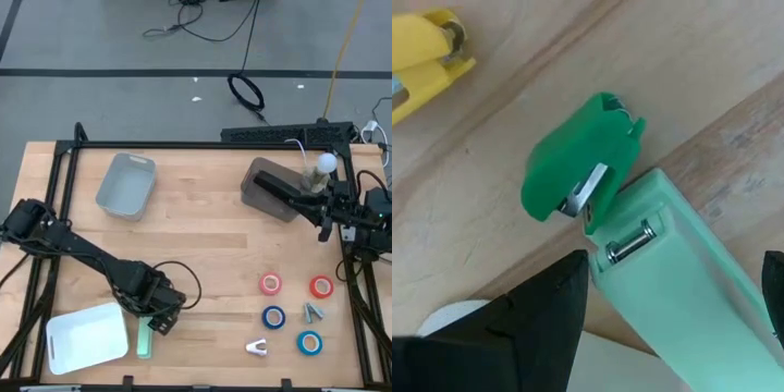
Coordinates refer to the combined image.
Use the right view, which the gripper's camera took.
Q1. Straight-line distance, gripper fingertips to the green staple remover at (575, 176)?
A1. about 4.0 cm

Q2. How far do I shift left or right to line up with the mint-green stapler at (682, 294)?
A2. right by 0.1 cm

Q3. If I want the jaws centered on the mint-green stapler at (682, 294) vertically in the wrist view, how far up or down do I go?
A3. down by 0.1 cm

